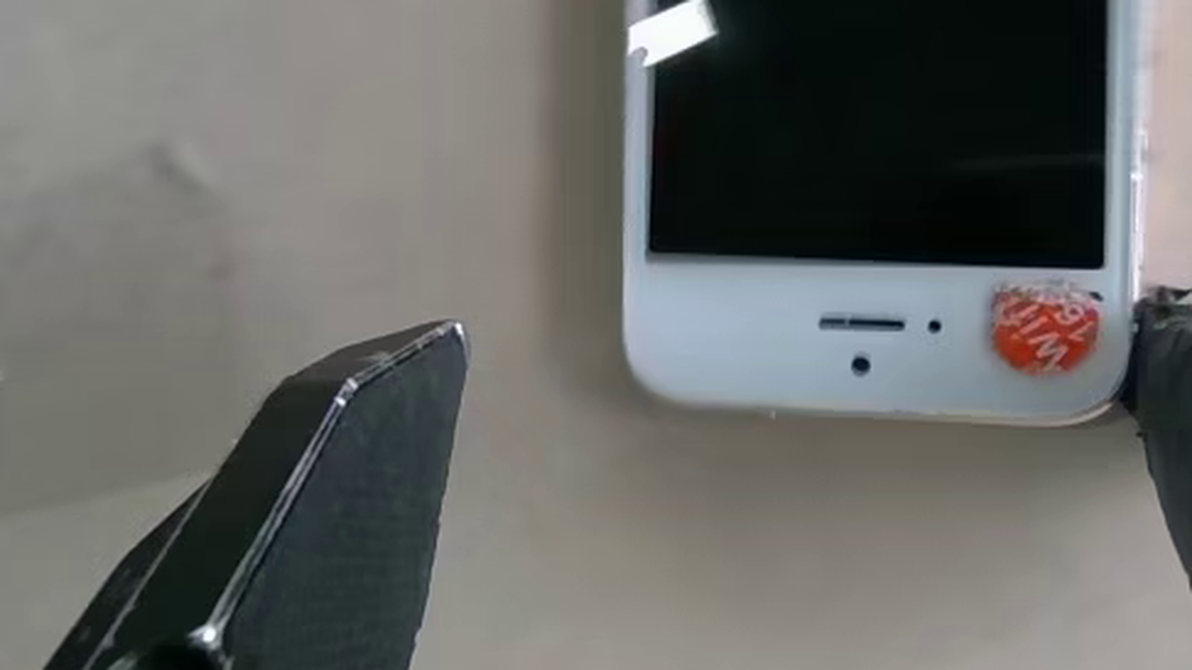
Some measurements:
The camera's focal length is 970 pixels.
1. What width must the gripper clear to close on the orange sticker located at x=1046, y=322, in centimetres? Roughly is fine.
around 1 centimetre
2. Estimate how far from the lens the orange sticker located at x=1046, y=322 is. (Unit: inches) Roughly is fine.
around 4 inches
